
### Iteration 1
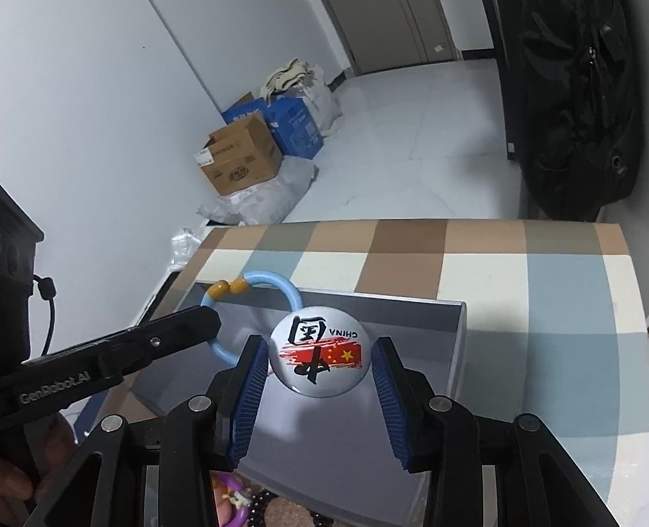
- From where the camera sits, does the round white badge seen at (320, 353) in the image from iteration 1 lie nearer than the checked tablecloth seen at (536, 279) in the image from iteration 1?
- Yep.

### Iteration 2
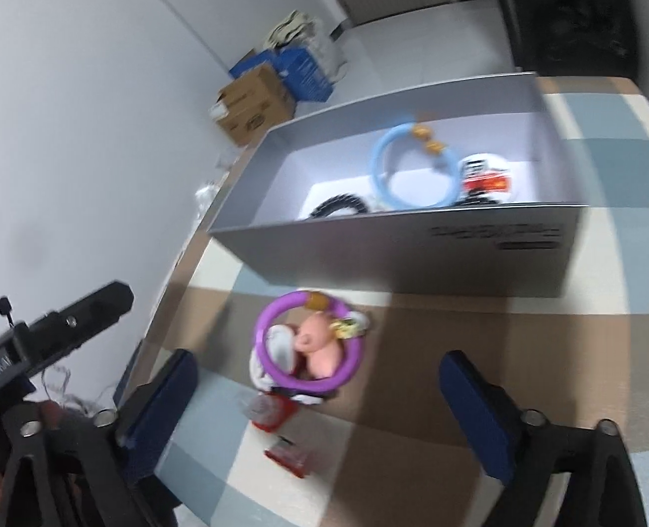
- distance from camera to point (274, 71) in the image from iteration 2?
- Point (274, 71) in the image from iteration 2 appears at a camera distance of 103.2 cm.
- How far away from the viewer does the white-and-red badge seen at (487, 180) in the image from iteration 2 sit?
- The white-and-red badge seen at (487, 180) in the image from iteration 2 sits 15.5 cm from the camera.
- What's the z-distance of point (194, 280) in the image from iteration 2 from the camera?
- The estimated depth of point (194, 280) in the image from iteration 2 from the camera is 26.1 cm.
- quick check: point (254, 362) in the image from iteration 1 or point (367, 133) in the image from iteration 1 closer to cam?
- The nearer to the camera, of point (254, 362) in the image from iteration 1 and point (367, 133) in the image from iteration 1, is point (254, 362) in the image from iteration 1.
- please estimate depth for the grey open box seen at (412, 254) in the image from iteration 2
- As far as I can tell, the grey open box seen at (412, 254) in the image from iteration 2 is 12.1 cm from the camera.
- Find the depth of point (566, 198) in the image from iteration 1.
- The depth of point (566, 198) in the image from iteration 1 is 29.1 cm.
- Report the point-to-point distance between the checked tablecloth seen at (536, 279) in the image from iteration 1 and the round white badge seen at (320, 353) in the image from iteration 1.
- Measured point to point, the checked tablecloth seen at (536, 279) in the image from iteration 1 and the round white badge seen at (320, 353) in the image from iteration 1 are 15.3 cm apart.
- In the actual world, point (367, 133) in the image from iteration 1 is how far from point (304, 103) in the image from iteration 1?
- As the crow flies, point (367, 133) in the image from iteration 1 to point (304, 103) in the image from iteration 1 is 32.9 cm.
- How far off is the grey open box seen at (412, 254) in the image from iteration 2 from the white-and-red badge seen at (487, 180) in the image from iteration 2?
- Straight-line distance, the white-and-red badge seen at (487, 180) in the image from iteration 2 to the grey open box seen at (412, 254) in the image from iteration 2: 8.1 cm.
